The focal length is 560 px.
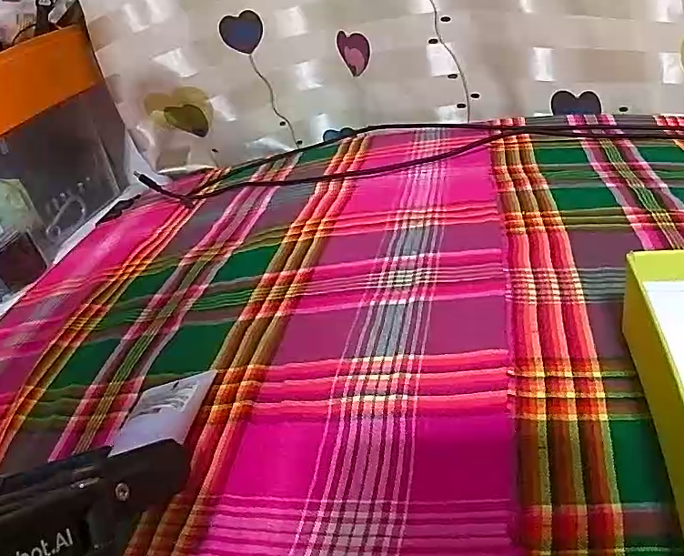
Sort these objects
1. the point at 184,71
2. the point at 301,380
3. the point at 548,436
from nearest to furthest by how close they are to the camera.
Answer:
the point at 548,436
the point at 301,380
the point at 184,71

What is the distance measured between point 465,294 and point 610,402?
88 mm

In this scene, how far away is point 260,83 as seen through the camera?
545 millimetres

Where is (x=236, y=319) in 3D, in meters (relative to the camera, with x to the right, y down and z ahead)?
(-0.052, 0.020, 0.276)

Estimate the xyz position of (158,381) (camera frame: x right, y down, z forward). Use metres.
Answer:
(-0.085, 0.045, 0.247)

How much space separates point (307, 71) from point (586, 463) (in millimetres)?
480

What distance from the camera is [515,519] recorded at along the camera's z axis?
0.458ft

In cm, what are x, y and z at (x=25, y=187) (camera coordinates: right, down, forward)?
(-31.4, -11.3, 50.2)

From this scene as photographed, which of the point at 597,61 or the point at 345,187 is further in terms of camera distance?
the point at 597,61

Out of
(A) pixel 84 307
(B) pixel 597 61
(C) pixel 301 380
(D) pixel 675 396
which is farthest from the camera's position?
(B) pixel 597 61

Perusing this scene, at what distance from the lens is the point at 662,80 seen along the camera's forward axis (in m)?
0.432

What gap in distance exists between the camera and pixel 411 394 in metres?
0.195

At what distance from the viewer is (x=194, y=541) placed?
0.527 feet

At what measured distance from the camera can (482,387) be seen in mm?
189

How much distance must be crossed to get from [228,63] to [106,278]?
0.861ft

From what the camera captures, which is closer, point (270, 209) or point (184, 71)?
point (270, 209)

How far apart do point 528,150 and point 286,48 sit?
0.871 feet

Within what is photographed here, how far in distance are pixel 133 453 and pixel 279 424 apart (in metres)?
0.058

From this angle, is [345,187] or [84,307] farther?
[345,187]

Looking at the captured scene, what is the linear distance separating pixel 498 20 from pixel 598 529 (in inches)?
17.36

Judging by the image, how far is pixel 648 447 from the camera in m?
0.147

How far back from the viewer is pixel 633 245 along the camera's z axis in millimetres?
250

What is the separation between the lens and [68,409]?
10.01 inches
